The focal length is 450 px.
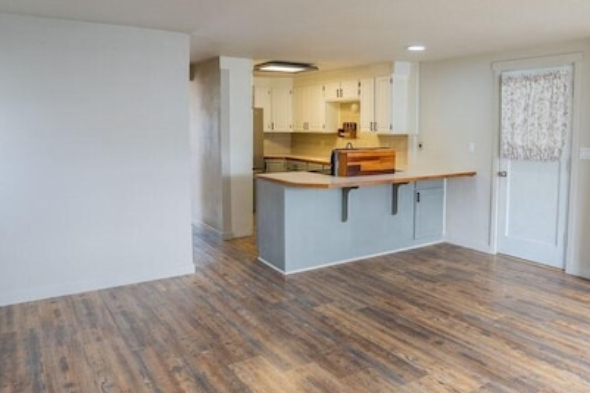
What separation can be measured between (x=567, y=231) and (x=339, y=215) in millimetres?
2367

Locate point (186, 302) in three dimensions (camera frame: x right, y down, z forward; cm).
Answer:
(-89, 87, 398)

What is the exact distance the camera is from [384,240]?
526 cm

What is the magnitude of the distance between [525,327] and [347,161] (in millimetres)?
2331

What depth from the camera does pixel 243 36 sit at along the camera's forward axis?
4.34m

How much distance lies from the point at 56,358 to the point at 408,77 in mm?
4859

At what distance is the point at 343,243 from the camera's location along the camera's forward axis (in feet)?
16.3

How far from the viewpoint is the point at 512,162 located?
4962 mm

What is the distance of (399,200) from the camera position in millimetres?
5293

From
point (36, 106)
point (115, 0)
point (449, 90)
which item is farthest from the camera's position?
point (449, 90)

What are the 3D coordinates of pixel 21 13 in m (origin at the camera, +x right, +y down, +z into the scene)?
(-2.14, -1.45, 3.70)

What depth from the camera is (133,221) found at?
4395 millimetres

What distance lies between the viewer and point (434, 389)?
102 inches

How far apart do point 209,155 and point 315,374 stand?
160 inches

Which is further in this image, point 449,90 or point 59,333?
point 449,90

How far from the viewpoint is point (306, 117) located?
7540 millimetres

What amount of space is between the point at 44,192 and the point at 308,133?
192 inches

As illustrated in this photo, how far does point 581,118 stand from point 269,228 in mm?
3366

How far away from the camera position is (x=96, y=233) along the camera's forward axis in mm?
4267

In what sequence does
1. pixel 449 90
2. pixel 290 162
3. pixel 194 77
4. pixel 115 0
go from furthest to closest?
pixel 290 162, pixel 194 77, pixel 449 90, pixel 115 0

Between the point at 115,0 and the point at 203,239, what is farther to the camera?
the point at 203,239

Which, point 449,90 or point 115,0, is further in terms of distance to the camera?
point 449,90

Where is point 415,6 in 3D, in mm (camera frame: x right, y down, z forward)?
(880, -1381, 3132)
